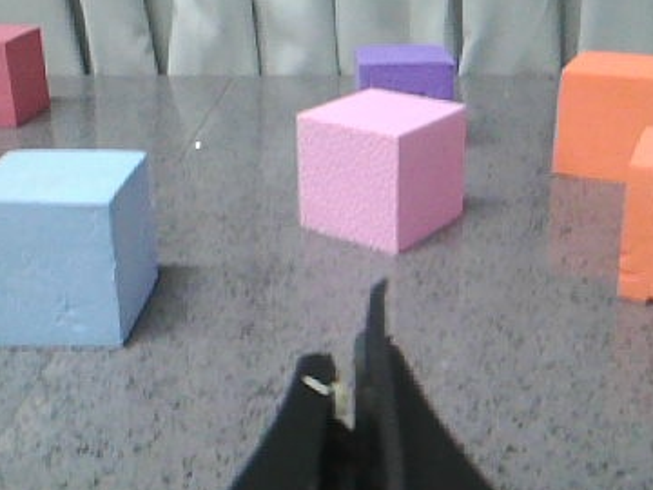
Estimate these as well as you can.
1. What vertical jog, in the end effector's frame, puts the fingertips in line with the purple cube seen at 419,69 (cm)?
Down by 6.0 centimeters
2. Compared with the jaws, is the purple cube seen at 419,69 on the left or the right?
Right
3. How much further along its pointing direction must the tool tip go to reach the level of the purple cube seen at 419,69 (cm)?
~43.5 centimeters
